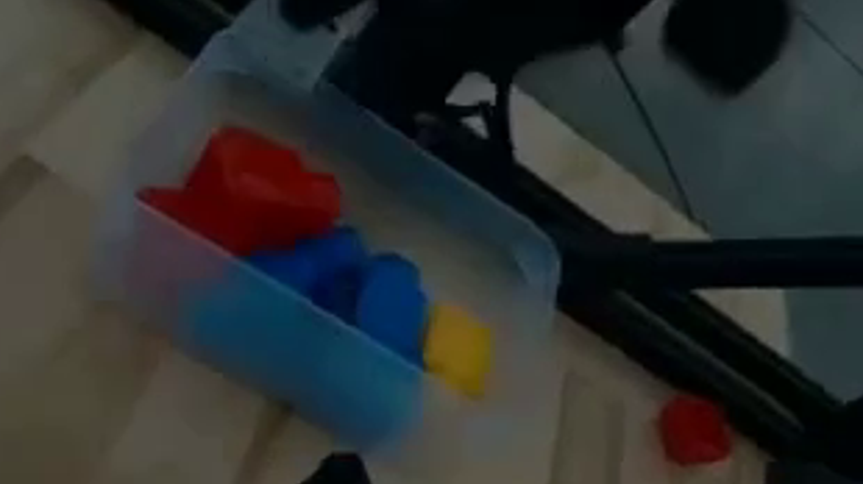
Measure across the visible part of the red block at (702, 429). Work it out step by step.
Physical span ≈ 4.2 cm
Endpoints: (658, 429), (727, 429)
Span in the image = 727 − 658 = 69 px
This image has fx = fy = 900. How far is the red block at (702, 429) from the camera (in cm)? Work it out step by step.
Distance = focal length × physical span / span in the image = 900 × 4.2 / 69 = 54.8 cm
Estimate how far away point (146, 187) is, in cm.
34.6
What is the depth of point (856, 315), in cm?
284.8
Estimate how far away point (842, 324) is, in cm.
274.5
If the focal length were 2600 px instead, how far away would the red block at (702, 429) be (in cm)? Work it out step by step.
Distance = focal length × physical span / span in the image = 2600 × 4.2 / 69 = 158.3 cm
